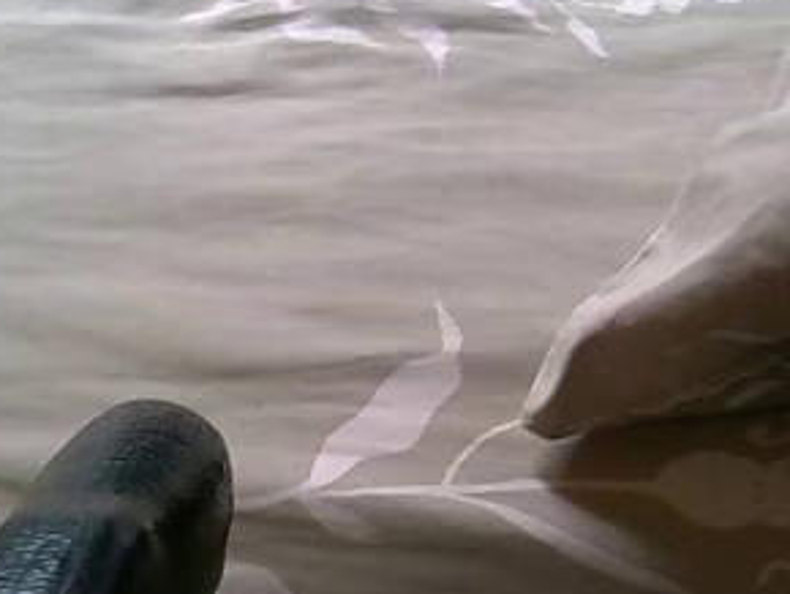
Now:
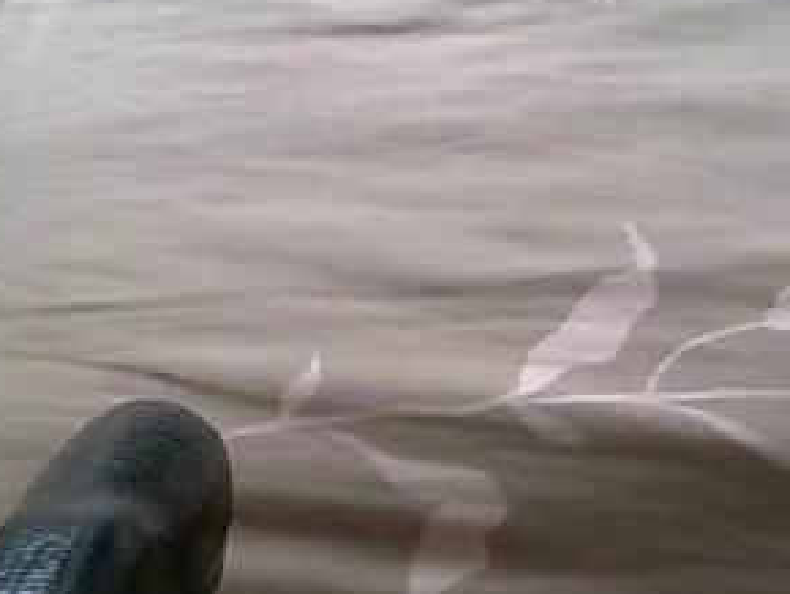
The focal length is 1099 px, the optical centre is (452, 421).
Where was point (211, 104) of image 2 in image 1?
[18, 169]
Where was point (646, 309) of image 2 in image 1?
[449, 394]
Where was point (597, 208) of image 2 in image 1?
[408, 286]
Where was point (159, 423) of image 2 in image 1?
on the gripper
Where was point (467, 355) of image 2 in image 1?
[260, 443]
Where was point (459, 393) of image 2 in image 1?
[248, 484]
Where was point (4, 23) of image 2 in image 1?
out of view
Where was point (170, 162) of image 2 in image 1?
out of view
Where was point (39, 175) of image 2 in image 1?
out of view
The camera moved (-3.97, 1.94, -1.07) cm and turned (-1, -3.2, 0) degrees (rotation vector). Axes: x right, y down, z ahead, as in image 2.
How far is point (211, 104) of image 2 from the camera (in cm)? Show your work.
Match in image 1: (18, 169)
Lens distortion: small
With the camera's turn undone = (18, 169) rotated by (1, 3.2, 0) degrees = (86, 154)
Parallax in x = 86 − 211 = -125 px
Pixels from centre = 86 − 452 = -366 px
Depth = (focal length × move right − pixels from centre × move ahead) ÷ parallax = (1099 × (-3.97) − (-366) × (-1.07)) ÷ (-125) = (-4363.03 − 391.62) ÷ (-125) = -4754.65 ÷ (-125) = 38.0 cm
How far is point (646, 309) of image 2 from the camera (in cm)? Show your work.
Match in image 1: (449, 394)
Lens distortion: small
With the camera's turn undone = (449, 394) rotated by (1, 3.2, 0) degrees = (510, 375)
Parallax in x = 510 − 646 = -136 px
Pixels from centre = 510 − 452 = 58 px
Depth = (focal length × move right − pixels from centre × move ahead) ÷ parallax = (1099 × (-3.97) − 58 × (-1.07)) ÷ (-136) = (-4363.03 − (-62.06)) ÷ (-136) = -4300.97 ÷ (-136) = 31.6 cm
